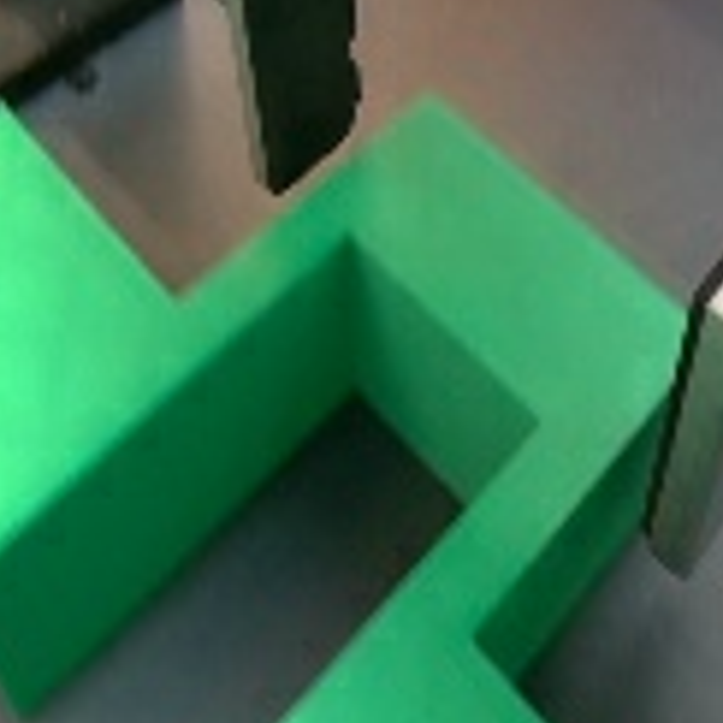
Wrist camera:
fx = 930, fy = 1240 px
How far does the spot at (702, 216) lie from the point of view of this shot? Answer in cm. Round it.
approximately 19 centimeters
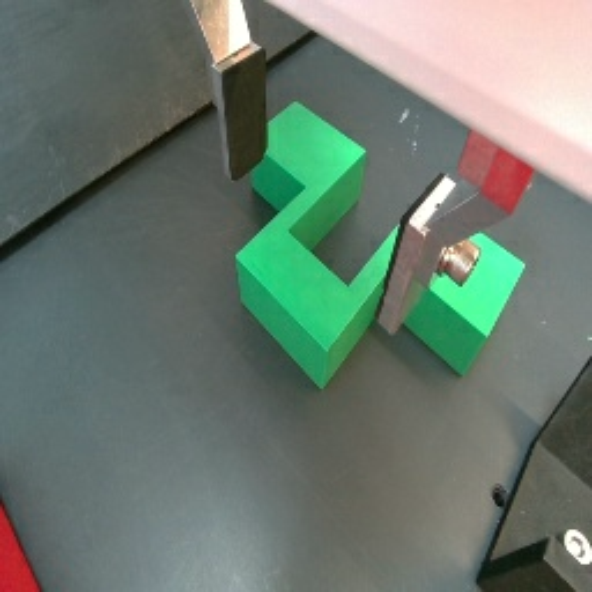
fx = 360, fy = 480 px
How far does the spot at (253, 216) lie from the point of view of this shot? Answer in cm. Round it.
approximately 24 centimeters
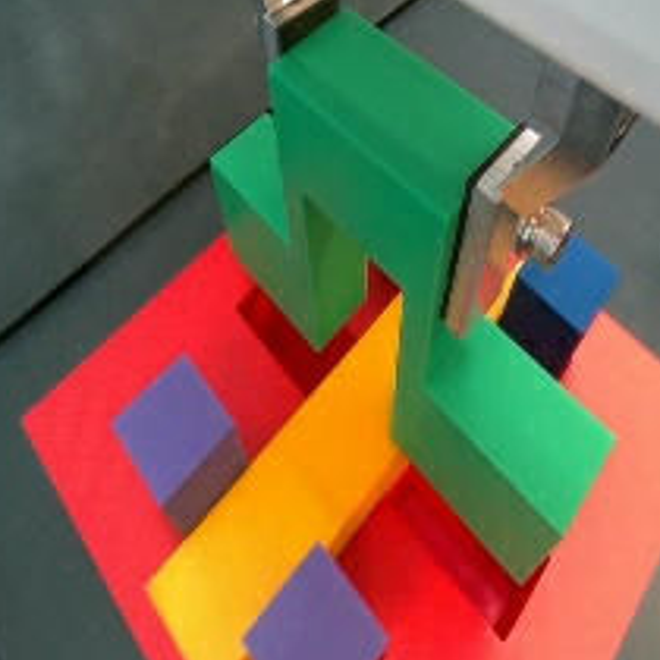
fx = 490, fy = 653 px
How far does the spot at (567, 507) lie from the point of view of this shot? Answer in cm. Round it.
approximately 14 centimeters
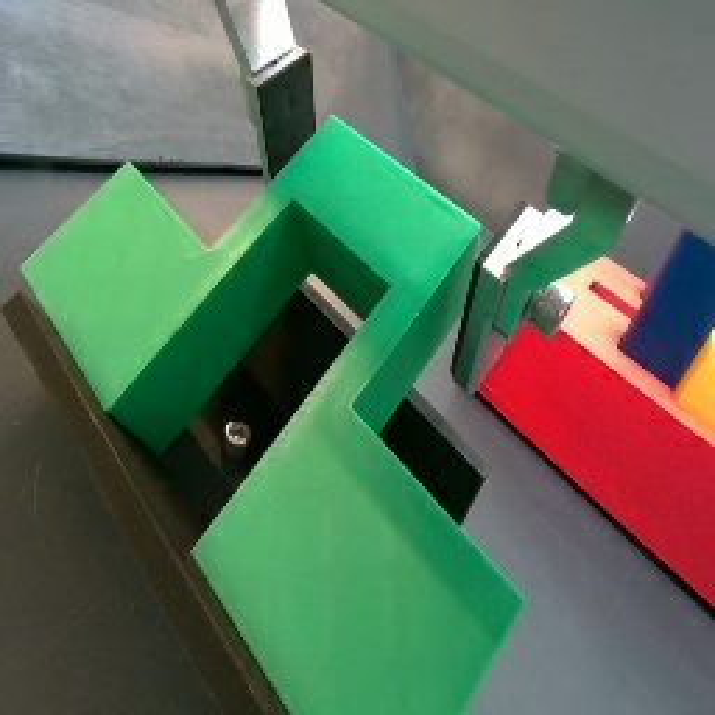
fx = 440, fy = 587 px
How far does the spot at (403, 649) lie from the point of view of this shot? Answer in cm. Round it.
approximately 9 centimeters
